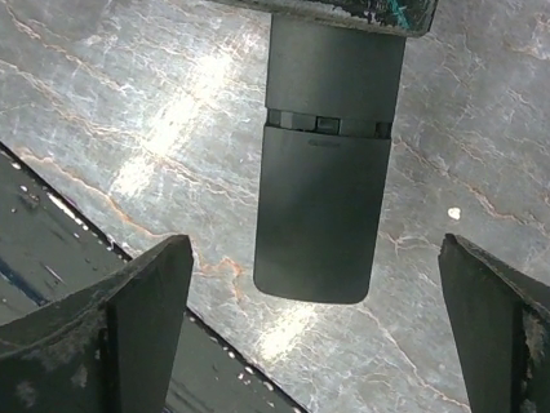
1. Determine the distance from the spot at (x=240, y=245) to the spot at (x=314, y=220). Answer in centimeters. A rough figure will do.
15
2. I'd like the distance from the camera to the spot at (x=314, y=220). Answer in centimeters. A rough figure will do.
15
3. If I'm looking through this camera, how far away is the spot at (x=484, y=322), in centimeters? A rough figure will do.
11
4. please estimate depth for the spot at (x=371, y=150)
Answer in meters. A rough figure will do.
0.15
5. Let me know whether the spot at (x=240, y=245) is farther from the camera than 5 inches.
Yes.
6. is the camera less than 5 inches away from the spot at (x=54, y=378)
Yes.
